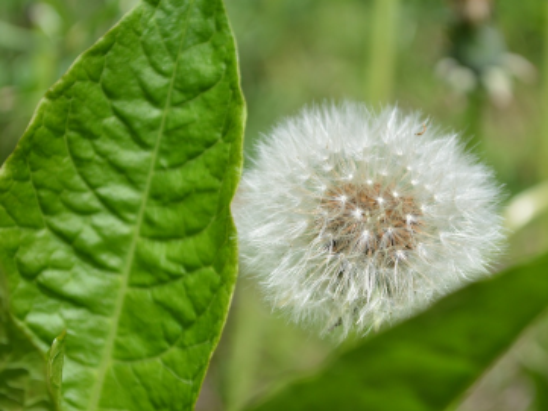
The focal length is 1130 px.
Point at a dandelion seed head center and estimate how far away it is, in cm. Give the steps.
Position in the image: (369, 222)
Endpoints: (319, 210), (421, 234)
Span in pixels = √((421 − 319)² + (234 − 210)²) = 105 px
Physical span ≈ 1.6 cm
Depth = focal length × physical span / span in pixels = 1130 × 1.6 / 105 = 17.2 cm
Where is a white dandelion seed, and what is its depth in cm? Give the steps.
Position in the image: (363, 216)
Endpoints: (236, 219), (497, 213)
Span in pixels = √((497 − 236)² + (219 − 213)²) = 261 px
Physical span ≈ 4.1 cm
Depth = focal length × physical span / span in pixels = 1130 × 4.1 / 261 = 17.8 cm
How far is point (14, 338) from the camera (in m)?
0.121
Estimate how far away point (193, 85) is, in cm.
13.3
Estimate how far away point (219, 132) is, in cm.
13.2
